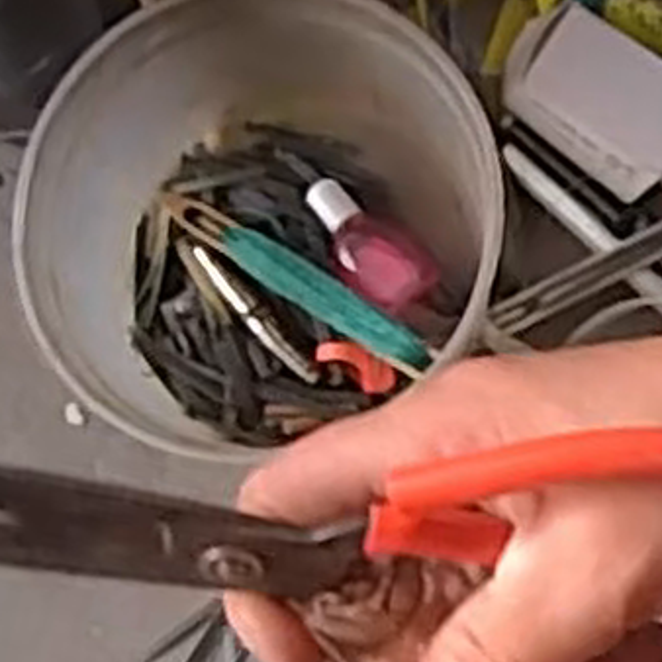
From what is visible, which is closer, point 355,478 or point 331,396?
point 355,478

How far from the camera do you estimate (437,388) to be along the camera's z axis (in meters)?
0.304

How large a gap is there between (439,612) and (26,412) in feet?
1.119

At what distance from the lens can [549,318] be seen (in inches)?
23.54

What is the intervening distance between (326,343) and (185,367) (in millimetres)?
56

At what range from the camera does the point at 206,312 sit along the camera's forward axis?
601 mm

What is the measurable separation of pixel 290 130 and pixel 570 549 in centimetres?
36.6

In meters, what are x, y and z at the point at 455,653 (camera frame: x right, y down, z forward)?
(0.024, 0.062, 0.296)

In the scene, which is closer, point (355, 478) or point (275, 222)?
point (355, 478)

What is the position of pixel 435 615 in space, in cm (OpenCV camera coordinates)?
(2.1, 5.7, 30.9)

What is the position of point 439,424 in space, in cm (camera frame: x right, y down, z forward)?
(2.1, 1.8, 29.9)

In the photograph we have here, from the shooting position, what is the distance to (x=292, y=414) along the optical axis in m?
0.584

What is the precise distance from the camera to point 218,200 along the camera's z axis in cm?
60.8

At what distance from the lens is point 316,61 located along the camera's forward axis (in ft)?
1.888

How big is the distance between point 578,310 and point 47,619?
236mm

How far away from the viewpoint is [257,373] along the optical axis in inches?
23.34

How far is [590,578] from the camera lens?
0.913ft

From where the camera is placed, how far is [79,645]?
59.4 cm

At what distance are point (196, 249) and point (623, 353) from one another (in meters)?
0.328

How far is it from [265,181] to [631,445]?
356 millimetres
